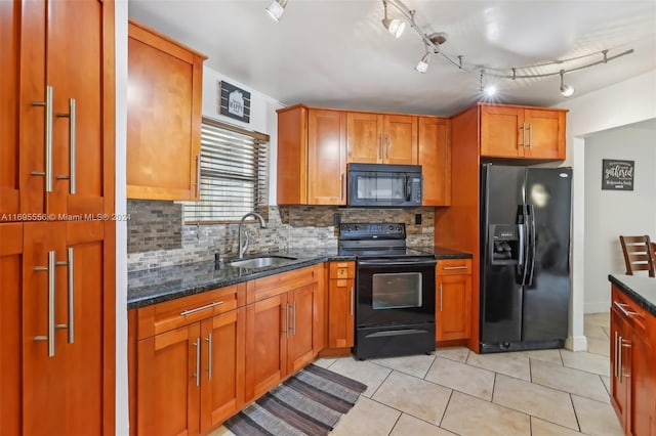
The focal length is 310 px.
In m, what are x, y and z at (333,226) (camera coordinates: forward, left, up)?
(3.19, -0.06, -0.09)

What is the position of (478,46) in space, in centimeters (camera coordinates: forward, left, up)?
(193, -94, 108)

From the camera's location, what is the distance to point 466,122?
2.87m

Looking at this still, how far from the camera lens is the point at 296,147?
2.80 meters

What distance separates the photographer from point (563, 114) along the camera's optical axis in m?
2.85

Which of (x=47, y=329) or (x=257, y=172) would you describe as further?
(x=257, y=172)

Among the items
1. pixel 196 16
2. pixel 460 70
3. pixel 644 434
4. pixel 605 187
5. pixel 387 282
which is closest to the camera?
pixel 644 434

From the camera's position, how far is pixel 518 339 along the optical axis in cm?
273

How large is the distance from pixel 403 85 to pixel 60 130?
2.31 meters

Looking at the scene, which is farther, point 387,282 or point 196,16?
point 387,282

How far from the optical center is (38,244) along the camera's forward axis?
34.0 inches

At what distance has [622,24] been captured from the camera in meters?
1.71

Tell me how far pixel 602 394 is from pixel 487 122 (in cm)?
222

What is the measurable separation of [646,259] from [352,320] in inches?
134

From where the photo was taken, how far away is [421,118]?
9.87 ft

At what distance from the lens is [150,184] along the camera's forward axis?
5.35ft

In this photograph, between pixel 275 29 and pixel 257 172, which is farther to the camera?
pixel 257 172

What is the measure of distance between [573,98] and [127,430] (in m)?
3.91

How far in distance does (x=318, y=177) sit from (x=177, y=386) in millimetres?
1904

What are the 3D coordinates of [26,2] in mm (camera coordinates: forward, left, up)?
(834, 818, 585)

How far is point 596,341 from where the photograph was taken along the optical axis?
3.01 meters

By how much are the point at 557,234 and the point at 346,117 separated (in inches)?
85.3

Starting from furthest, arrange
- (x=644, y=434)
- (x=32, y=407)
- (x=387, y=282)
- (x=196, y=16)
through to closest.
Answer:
(x=387, y=282), (x=196, y=16), (x=644, y=434), (x=32, y=407)
